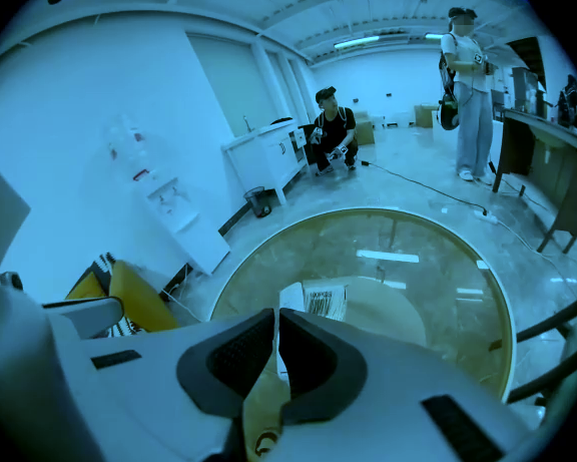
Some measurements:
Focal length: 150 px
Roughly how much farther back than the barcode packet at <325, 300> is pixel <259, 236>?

3.6 ft

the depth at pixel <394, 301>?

1.4 ft

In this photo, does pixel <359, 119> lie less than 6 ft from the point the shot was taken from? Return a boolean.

false

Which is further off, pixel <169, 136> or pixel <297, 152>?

pixel <297, 152>

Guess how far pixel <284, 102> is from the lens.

8.2 ft

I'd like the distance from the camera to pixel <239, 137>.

4.3 ft

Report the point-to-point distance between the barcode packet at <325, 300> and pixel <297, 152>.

6.7 ft

